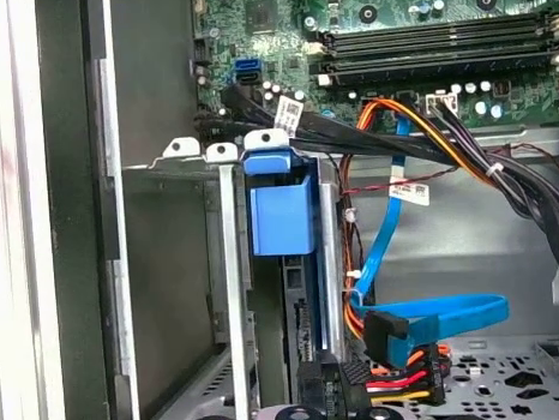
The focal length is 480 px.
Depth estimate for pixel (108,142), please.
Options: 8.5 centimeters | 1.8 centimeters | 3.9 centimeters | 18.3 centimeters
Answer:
18.3 centimeters
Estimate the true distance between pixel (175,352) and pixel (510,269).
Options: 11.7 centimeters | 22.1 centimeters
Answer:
22.1 centimeters
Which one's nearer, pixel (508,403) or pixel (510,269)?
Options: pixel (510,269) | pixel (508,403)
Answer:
pixel (508,403)
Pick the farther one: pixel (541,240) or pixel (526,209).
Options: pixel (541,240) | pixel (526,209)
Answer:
pixel (541,240)
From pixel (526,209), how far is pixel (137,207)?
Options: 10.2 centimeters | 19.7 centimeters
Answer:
19.7 centimeters
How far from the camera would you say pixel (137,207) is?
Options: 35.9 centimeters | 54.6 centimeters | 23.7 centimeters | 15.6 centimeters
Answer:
23.7 centimeters
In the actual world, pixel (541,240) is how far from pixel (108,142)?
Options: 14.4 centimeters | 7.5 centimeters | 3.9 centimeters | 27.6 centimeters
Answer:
27.6 centimeters
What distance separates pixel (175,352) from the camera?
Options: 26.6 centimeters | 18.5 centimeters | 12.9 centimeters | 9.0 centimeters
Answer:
26.6 centimeters
